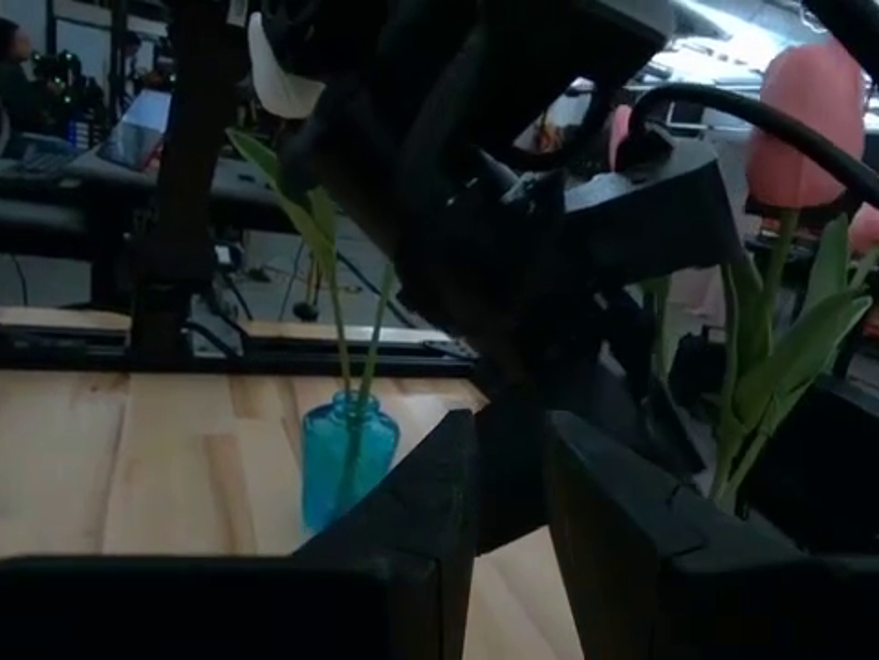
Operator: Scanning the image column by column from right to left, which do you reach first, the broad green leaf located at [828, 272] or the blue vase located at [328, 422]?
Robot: The broad green leaf
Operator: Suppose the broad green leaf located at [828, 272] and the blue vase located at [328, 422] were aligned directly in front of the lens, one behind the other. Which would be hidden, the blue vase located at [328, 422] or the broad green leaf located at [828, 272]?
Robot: The blue vase
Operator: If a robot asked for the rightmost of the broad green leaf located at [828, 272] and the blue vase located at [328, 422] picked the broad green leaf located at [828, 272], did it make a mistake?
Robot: No
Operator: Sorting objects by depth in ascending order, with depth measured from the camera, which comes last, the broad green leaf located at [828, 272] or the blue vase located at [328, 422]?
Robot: The blue vase
